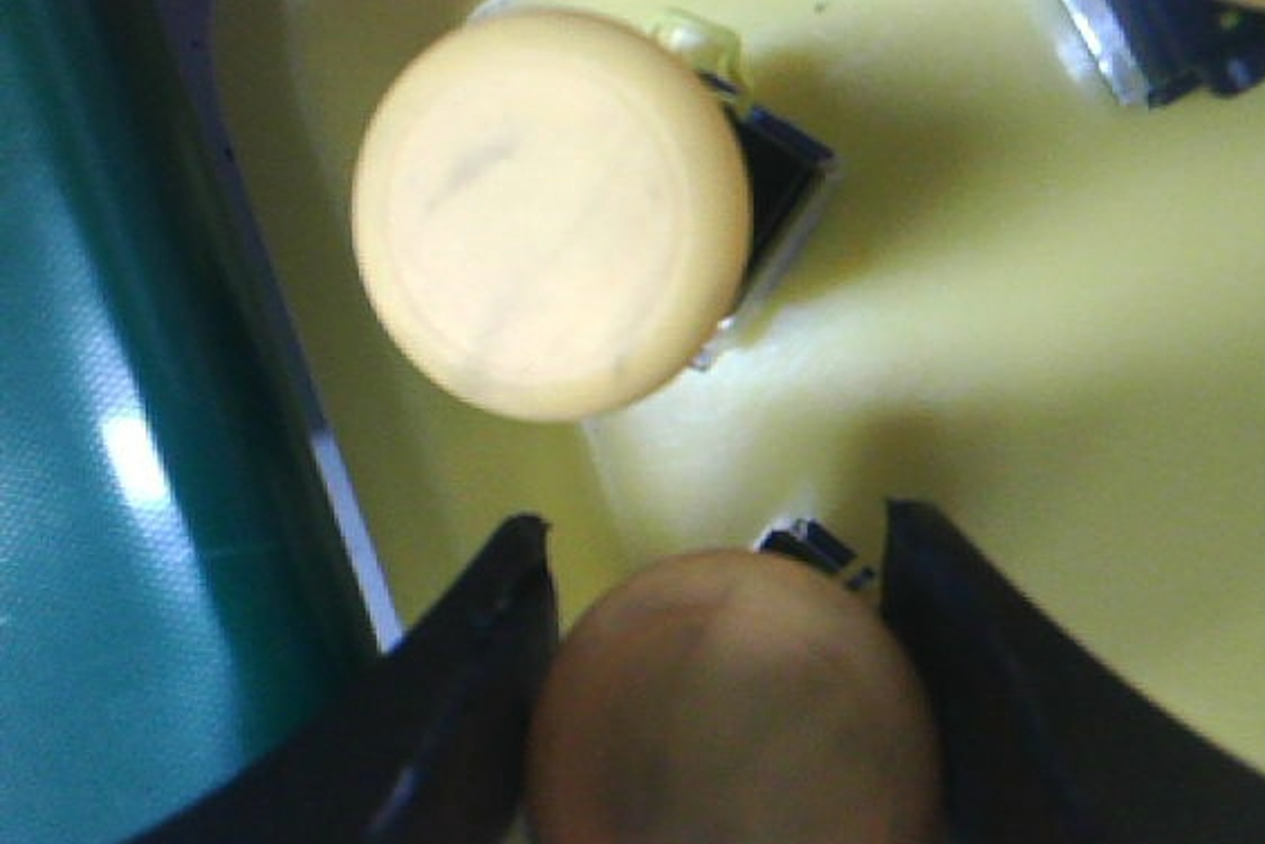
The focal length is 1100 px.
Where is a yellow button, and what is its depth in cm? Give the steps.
Location: (555, 198)
Endpoints: (551, 12), (551, 418)
Size in the image = 418 - 12 = 406 px
Physical size ≈ 3.8 cm
Distance from the camera = focal length * physical size / size in the image = 1100 * 3.8 / 406 = 10.3 cm
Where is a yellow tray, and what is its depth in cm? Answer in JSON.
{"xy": [1133, 337], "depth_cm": 16.7}
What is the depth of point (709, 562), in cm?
10.0
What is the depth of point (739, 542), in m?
0.18
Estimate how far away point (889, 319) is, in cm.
17.4
